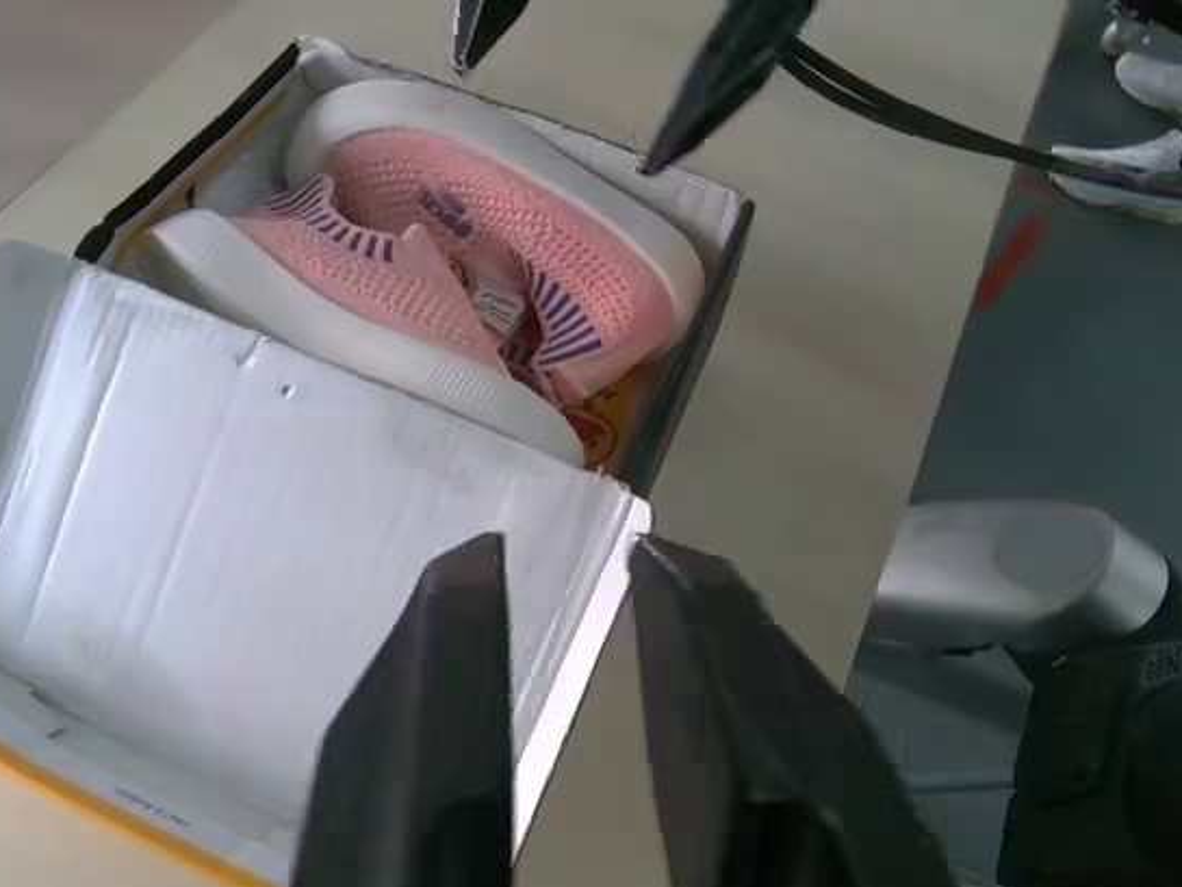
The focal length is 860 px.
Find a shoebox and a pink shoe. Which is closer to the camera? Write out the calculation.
Shoebox: pixel (142, 532), depth ≈ 22.7 cm
Pink shoe: pixel (417, 152), depth ≈ 28.8 cm
Comparison: 22.7 < 28.8
Answer: shoebox
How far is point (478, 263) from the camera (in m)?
0.290
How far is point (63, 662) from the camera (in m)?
0.231
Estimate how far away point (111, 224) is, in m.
0.253
